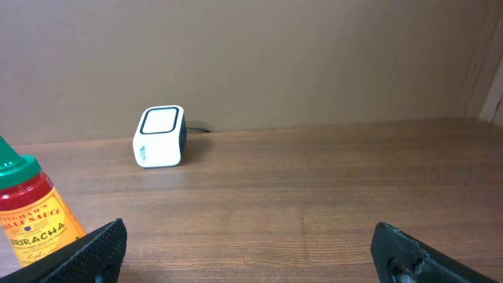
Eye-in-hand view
Would a small rightward step of the gripper, as seen by the wrist camera, shrink its side-to-side gap to the green lid located at 20,167? no
If the photo is trimmed a little at a time from the top, which of the green lid located at 20,167 or the sriracha bottle located at 41,225 gets cut off first? the green lid
